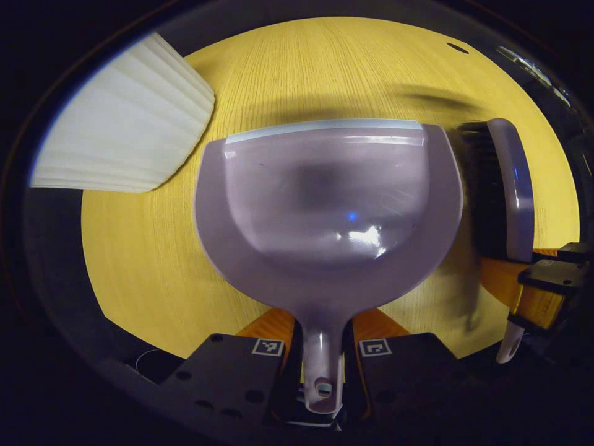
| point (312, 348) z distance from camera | 3.7 in |
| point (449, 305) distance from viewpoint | 4.8 in |
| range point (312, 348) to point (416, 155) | 6.5 in |
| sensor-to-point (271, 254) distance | 5.7 in |
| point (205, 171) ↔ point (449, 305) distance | 9.5 in |
